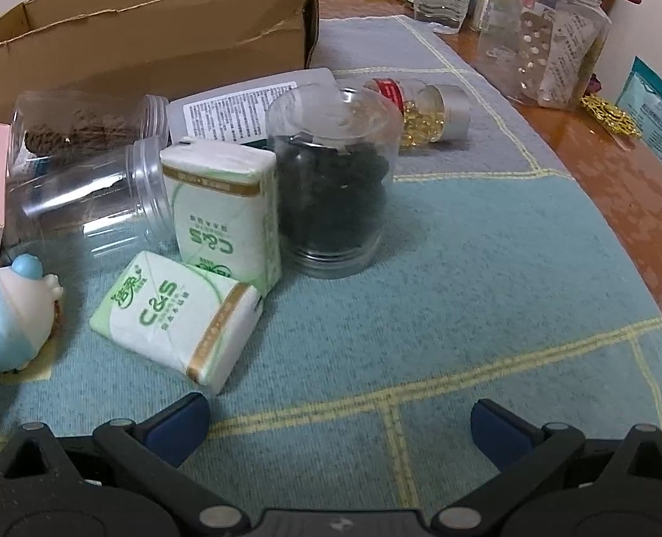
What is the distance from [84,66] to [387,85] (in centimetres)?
18.2

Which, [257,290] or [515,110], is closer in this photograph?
[257,290]

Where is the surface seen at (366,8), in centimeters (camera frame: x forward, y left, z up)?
(47.6, -4.6, 36.5)

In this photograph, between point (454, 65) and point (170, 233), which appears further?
point (454, 65)

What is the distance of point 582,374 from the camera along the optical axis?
16.0cm

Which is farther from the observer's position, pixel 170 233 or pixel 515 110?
pixel 515 110

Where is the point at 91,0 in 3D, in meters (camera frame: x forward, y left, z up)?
(0.298, 0.251, 0.290)

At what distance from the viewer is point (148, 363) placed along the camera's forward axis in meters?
0.156

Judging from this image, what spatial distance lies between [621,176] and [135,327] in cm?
36.2

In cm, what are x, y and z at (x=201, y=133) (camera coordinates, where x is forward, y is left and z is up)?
(16.8, 5.8, 6.2)

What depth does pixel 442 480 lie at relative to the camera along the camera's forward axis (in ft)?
0.433

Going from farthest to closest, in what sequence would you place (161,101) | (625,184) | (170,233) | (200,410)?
(625,184) > (161,101) > (170,233) > (200,410)

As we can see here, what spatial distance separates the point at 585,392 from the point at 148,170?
22.2cm

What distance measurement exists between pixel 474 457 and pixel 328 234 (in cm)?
10.8

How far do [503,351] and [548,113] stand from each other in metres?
0.274

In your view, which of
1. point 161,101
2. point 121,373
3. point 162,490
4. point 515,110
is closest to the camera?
point 162,490

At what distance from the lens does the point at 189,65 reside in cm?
20.7

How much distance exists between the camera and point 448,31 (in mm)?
430

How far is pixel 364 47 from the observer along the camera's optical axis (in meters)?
0.363

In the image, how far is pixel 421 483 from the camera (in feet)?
0.430

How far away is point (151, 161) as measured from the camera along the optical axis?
0.162 meters

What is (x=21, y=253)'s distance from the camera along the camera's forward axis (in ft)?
0.492

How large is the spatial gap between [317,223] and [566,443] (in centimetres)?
12.2
